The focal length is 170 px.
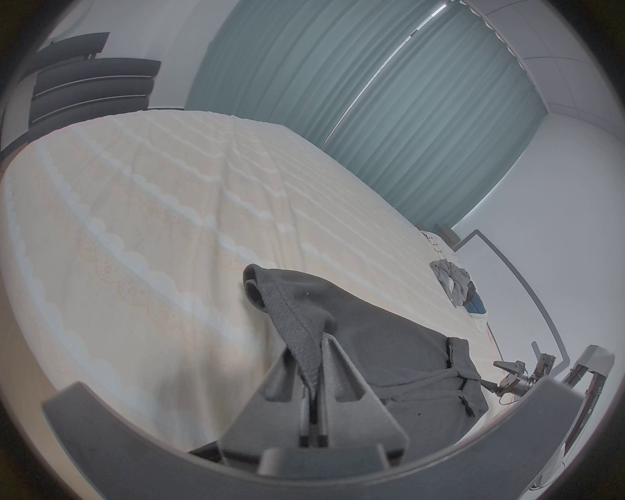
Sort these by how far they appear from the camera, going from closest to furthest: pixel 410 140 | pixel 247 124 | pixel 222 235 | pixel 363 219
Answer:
pixel 222 235
pixel 363 219
pixel 247 124
pixel 410 140

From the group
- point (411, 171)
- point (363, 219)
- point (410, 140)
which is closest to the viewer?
point (363, 219)

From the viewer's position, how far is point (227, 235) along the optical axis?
166mm

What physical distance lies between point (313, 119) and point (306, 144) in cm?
59.3

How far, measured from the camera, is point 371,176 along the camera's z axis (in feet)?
4.887

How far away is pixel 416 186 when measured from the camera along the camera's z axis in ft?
4.777

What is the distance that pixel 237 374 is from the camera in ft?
0.294

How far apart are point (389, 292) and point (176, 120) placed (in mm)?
592

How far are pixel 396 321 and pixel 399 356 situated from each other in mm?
51

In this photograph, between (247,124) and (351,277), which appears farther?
(247,124)

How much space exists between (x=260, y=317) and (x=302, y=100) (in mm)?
1720

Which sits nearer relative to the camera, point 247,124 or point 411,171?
point 247,124

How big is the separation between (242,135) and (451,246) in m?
2.005

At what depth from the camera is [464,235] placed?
4.634 feet

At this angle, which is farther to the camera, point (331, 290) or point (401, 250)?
point (401, 250)

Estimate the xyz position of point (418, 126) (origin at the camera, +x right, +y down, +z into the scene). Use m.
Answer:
(0.957, -1.112, 1.131)

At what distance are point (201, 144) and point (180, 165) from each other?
0.111 meters

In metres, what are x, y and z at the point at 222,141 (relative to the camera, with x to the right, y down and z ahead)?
(-0.197, -0.244, 0.309)

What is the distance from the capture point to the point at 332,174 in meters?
0.678

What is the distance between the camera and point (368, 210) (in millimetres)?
609

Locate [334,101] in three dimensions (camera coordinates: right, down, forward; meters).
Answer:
(0.203, -1.282, 1.145)

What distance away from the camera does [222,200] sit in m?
0.193

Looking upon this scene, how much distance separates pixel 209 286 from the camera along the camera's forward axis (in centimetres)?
12.2
